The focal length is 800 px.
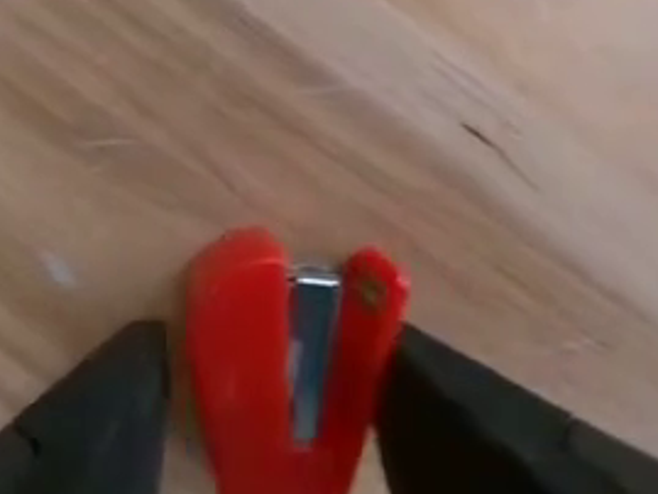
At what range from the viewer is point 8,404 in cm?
11.0

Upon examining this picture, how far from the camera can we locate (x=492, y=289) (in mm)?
124

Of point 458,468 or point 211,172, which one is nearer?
point 458,468

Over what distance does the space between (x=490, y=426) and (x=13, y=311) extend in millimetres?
68

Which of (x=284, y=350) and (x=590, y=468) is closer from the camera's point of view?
(x=590, y=468)

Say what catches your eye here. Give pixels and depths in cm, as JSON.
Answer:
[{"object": "small red stapler", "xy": [289, 387], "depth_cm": 10.5}]

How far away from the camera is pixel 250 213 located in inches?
4.40

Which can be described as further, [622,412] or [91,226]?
[622,412]

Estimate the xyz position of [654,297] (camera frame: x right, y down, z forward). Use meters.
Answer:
(0.049, 0.007, 0.130)

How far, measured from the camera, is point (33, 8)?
0.098 meters

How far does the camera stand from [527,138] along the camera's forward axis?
11.9 centimetres

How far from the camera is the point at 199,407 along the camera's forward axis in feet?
0.350

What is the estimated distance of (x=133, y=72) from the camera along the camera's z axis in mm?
104

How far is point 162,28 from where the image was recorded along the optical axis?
0.339ft

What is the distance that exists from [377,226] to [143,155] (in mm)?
35

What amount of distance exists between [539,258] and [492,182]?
0.046 ft

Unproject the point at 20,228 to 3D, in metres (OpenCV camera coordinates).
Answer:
(-0.043, -0.003, 0.105)
